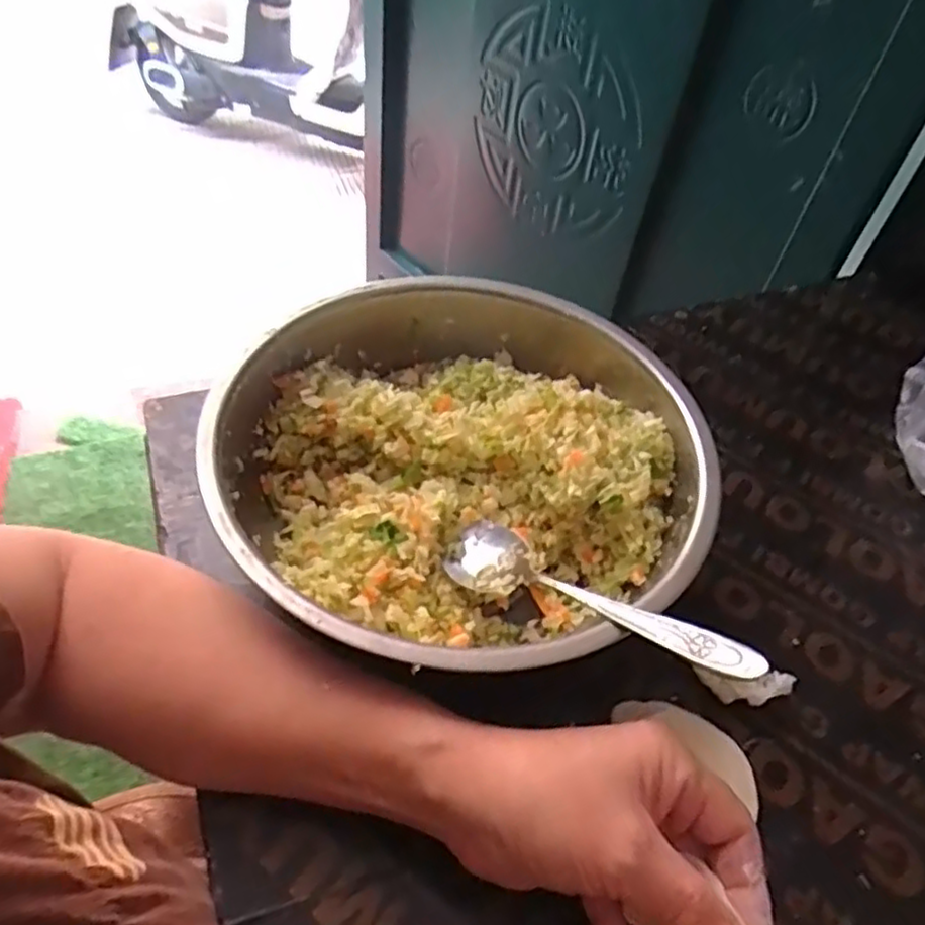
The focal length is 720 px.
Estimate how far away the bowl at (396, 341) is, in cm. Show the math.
Edges: (196, 473), (720, 473)
Real span ≈ 28.2 cm
Span in pixels = 720 - 196 = 524 px
Distance = focal length * real span / span in pixels = 720 * 28.2 / 524 = 38.7 cm
